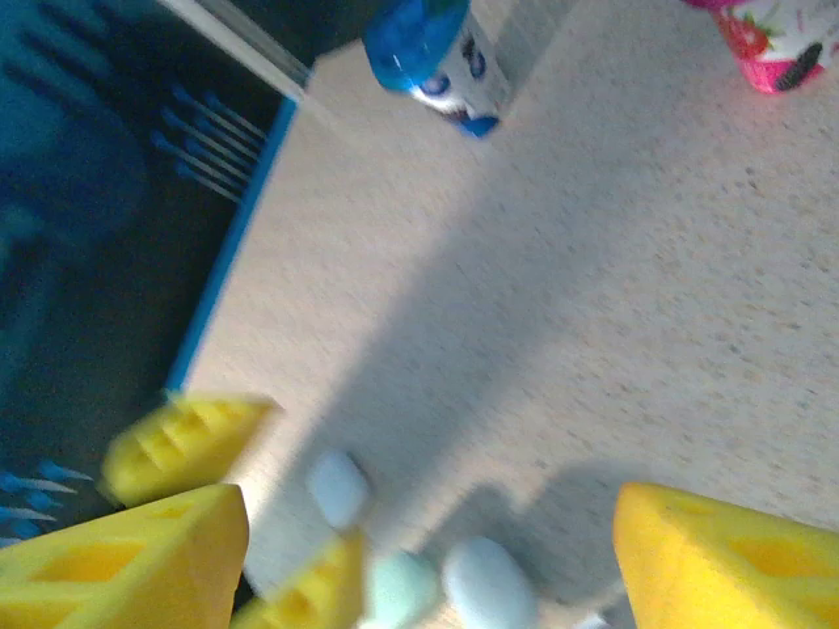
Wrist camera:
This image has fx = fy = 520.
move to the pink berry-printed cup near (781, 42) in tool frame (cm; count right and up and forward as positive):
(18, 8, 22)
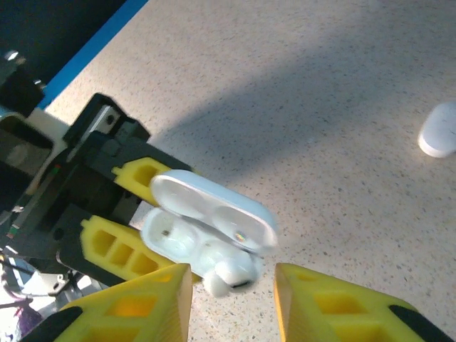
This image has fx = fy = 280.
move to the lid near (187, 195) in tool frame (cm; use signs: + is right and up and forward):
(-2, 1, 4)
